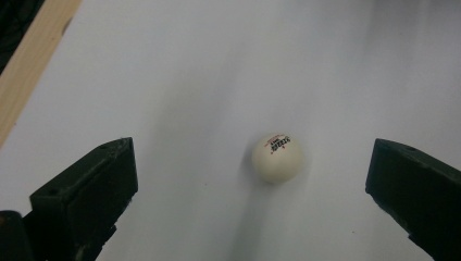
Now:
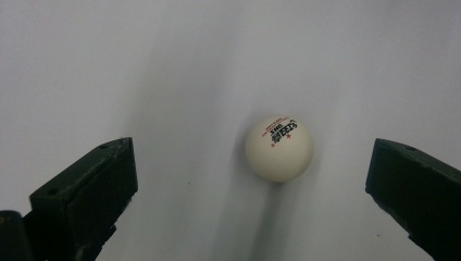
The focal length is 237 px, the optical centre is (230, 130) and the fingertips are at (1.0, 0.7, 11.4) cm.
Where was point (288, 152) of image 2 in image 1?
[283, 159]
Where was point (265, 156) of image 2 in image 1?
[266, 161]
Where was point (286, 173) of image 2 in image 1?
[282, 175]
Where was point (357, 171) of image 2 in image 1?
[341, 175]
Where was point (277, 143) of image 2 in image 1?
[274, 152]
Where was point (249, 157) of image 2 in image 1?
[254, 163]
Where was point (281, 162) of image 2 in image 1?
[278, 166]
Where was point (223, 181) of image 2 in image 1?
[232, 183]
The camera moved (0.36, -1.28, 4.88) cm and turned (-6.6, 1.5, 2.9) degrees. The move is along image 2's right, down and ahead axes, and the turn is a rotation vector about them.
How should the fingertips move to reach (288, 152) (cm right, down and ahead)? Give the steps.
Same point in image 1: (283, 159)
Lens distortion: small
Corrected for the turn = (283, 159) rotated by (6.6, -1.5, -2.9) degrees = (277, 129)
Disparity in y = 129 - 152 = -23 px
Pixels from centre = 129 - 130 = -1 px
Depth = (focal length * move down - pixels from centre * move ahead) / disparity = (237 * (-1.28) - (-1) * 4.88) / (-23) = (-303.36 - (-4.88)) / (-23) = -298.48 / (-23) = 13.0 cm
Right of the camera = (x - centre x) * depth / focal length = (288 - 230) * 13.0 / 237 = 3.2 cm
Down from the camera = (y - centre y) * depth / focal length = (152 - 130) * 13.0 / 237 = 1.2 cm
Offset = (right, down, depth) - fingertips = (3.2, 1.2, 13.0) - (1.0, 0.7, 11.4) = (2.2, 0.5, 1.6) cm
If I closed now, would that point be between the fingertips? maybe
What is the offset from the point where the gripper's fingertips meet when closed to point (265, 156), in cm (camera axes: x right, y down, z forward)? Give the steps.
Same point in image 1: (266, 161)
Lens distortion: small
Corrected for the turn = (266, 161) rotated by (6.6, -1.5, -2.9) degrees = (260, 132)
Disparity in y = 132 - 156 = -24 px
Pixels from centre = 132 - 130 = 2 px
Depth = (focal length * move down - pixels from centre * move ahead) / disparity = (237 * (-1.28) - 2 * 4.88) / (-24) = (-303.36 - 9.76) / (-24) = -313.12 / (-24) = 13.0 cm
Right of the camera = (x - centre x) * depth / focal length = (265 - 230) * 13.0 / 237 = 1.9 cm
Down from the camera = (y - centre y) * depth / focal length = (156 - 130) * 13.0 / 237 = 1.4 cm
Offset = (right, down, depth) - fingertips = (1.9, 1.4, 13.0) - (1.0, 0.7, 11.4) = (0.9, 0.7, 1.6) cm
If I closed now, would that point be between the fingertips? maybe
